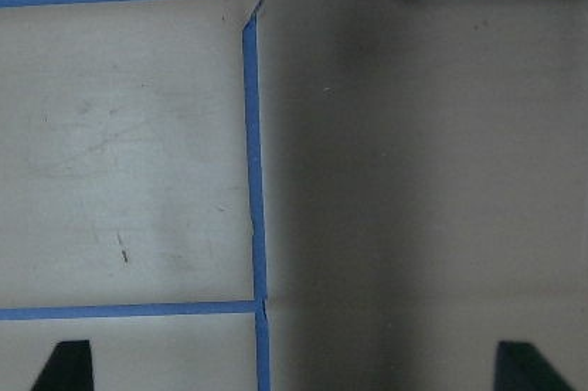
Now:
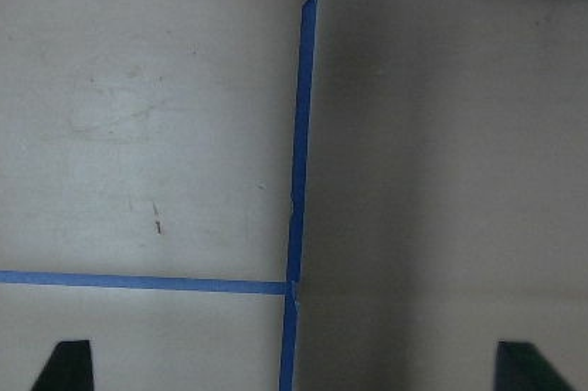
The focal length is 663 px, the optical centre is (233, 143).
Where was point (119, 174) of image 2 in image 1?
[82, 208]
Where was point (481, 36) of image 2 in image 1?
[420, 45]
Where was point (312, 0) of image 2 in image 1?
[251, 24]
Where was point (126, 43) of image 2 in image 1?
[75, 81]
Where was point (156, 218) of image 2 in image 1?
[122, 248]
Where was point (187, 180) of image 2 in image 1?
[148, 209]
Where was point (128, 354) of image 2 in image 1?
[108, 382]
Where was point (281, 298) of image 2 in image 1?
[251, 315]
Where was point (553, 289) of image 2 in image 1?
[518, 287]
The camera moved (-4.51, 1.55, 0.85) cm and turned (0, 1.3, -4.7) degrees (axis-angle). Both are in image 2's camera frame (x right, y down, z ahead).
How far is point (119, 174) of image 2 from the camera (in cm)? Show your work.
Same point in image 1: (82, 208)
Lens distortion: small
Without the rotation = (82, 208) rotated by (0, -1.3, 4.7) degrees = (61, 195)
Parallax in x = 61 - 119 = -58 px
Pixels from centre = 61 - 233 = -172 px
Depth = (focal length × move right - pixels from centre × move ahead) / parallax = (663 × (-4.51) - (-172) × 0.85) / (-58) = (-2990.13 - (-146.2)) / (-58) = -2843.93 / (-58) = 49.0 cm
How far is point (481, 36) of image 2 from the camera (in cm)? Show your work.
Same point in image 1: (420, 45)
Lens distortion: small
Without the rotation = (420, 45) rotated by (0, -1.3, 4.7) degrees = (411, 61)
Parallax in x = 411 - 481 = -70 px
Pixels from centre = 411 - 233 = 178 px
Depth = (focal length × move right - pixels from centre × move ahead) / parallax = (663 × (-4.51) - 178 × 0.85) / (-70) = (-2990.13 - 151.3) / (-70) = -3141.43 / (-70) = 44.9 cm
